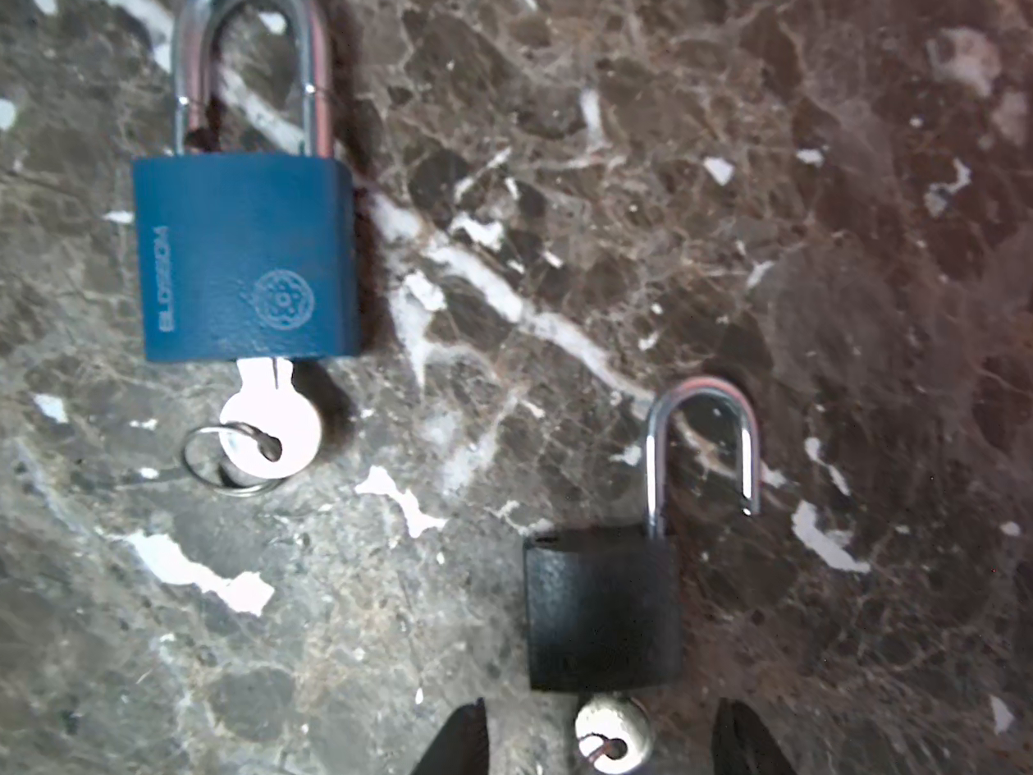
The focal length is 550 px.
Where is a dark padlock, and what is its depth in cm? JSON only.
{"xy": [239, 218], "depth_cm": 9.9}
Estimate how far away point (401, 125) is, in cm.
11.3
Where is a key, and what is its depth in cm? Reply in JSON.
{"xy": [267, 403], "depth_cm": 10.7}
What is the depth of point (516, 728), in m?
0.12
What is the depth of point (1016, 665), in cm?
12.8
